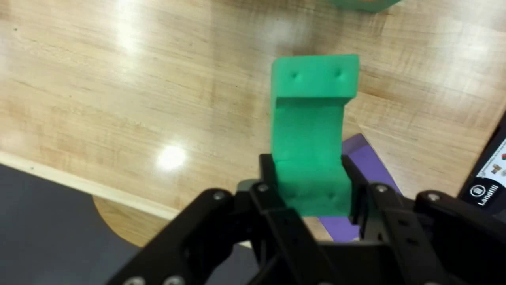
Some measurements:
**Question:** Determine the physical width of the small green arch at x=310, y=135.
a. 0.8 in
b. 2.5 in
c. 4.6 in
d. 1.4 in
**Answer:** d.

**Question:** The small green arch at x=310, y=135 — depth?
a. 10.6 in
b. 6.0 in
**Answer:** b.

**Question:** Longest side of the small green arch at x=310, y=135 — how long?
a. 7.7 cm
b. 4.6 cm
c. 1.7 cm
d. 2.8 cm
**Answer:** a.

